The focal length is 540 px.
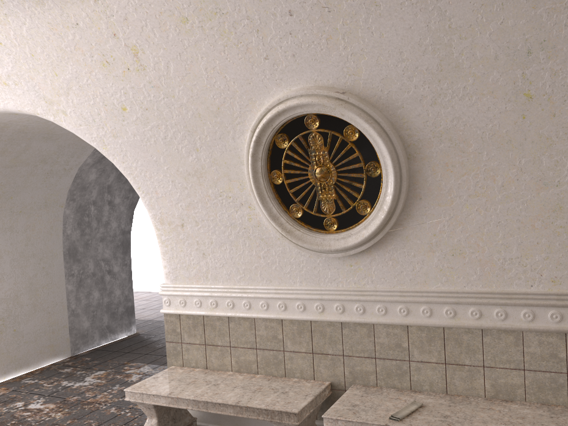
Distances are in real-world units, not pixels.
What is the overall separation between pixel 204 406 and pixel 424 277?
1824 mm

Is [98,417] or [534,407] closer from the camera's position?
[534,407]

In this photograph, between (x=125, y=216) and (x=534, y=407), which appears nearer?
(x=534, y=407)

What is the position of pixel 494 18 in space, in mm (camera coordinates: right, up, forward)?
(1160, 1069, 2981)

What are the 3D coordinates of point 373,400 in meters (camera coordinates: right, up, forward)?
(0.61, -1.28, 3.67)

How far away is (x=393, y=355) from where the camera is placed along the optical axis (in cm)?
387

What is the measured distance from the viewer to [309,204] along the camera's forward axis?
433cm

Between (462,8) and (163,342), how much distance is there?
20.0ft

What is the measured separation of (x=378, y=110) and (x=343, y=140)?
0.74 metres

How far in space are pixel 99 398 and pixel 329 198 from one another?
11.1ft

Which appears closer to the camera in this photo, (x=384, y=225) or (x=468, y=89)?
(x=468, y=89)

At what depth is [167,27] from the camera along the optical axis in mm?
3694

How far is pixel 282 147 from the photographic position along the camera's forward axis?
3915 mm

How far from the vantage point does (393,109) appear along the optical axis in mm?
3494

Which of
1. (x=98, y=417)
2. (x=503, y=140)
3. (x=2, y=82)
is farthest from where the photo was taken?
(x=98, y=417)

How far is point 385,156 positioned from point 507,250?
0.99 m

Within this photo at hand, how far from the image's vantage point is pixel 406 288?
3798 mm

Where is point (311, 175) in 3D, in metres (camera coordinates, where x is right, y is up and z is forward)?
(0.20, 0.27, 3.90)

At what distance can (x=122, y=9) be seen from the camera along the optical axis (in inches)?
145

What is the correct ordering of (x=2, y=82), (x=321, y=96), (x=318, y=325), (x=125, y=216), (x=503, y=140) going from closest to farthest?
(x=503, y=140) → (x=321, y=96) → (x=318, y=325) → (x=2, y=82) → (x=125, y=216)

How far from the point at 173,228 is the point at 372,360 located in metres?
1.98

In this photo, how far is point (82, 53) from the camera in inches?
161

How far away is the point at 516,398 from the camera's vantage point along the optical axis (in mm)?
3507
